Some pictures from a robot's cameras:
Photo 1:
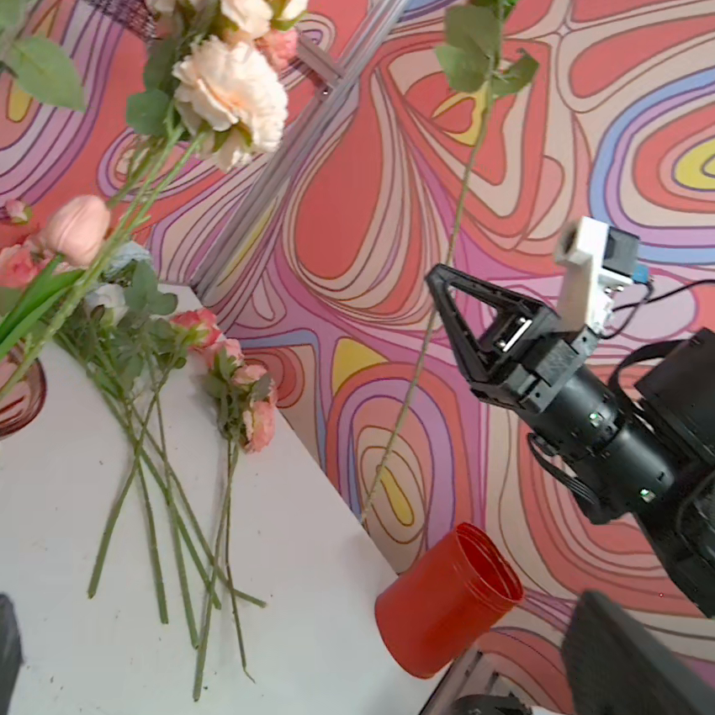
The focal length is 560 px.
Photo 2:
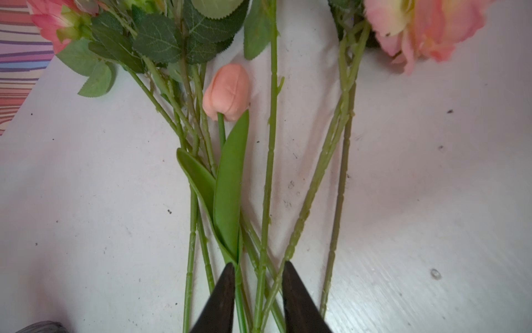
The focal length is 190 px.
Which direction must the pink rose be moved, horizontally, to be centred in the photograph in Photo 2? left
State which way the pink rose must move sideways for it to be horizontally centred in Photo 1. right
